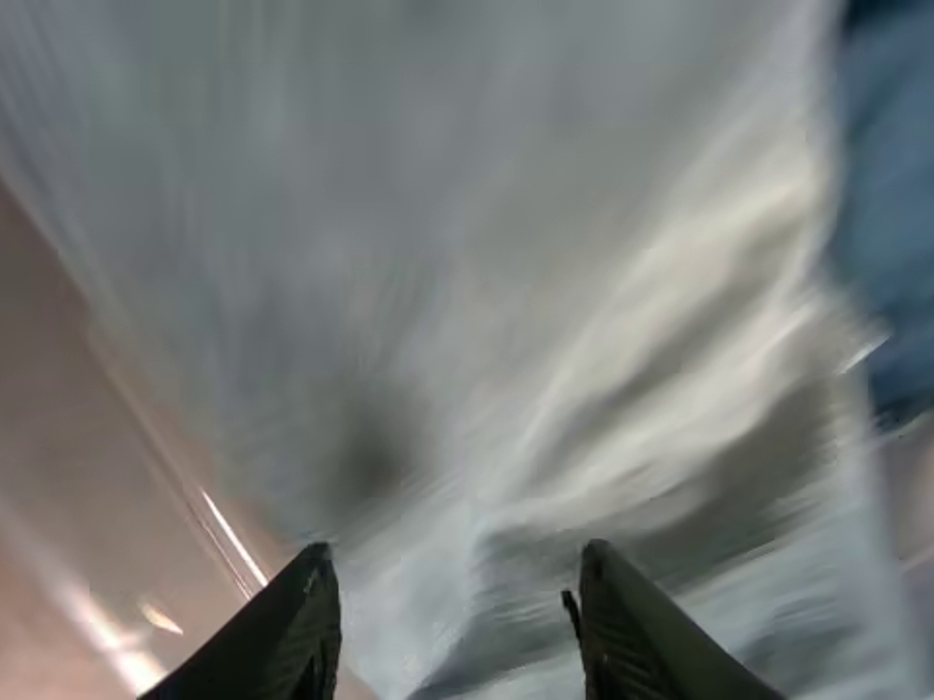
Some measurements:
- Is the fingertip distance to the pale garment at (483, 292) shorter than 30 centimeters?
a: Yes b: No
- a: Yes
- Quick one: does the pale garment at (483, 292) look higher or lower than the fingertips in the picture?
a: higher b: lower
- a: higher
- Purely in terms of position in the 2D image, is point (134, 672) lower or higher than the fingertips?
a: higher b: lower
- b: lower
